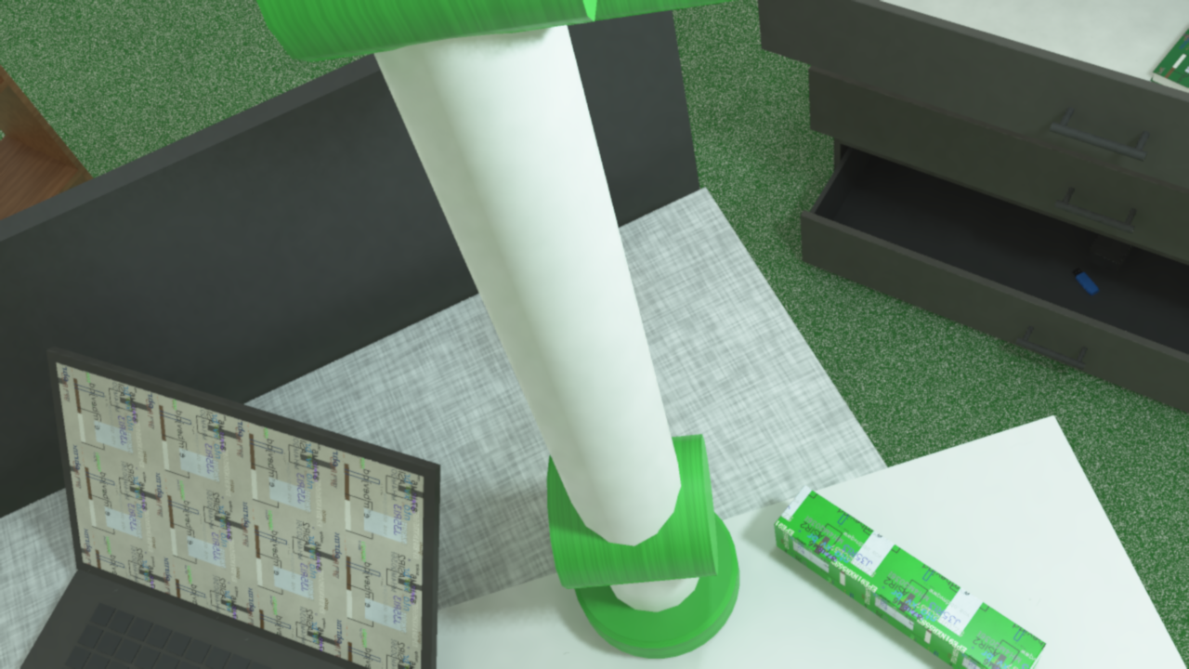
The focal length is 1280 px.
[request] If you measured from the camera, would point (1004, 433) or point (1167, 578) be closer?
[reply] point (1004, 433)
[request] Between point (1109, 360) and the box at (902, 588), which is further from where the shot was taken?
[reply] point (1109, 360)
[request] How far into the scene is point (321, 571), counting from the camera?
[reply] 0.960 meters
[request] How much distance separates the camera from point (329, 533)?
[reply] 0.941 meters
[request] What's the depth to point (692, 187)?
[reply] 1.255 meters
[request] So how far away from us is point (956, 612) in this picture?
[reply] 0.904 meters
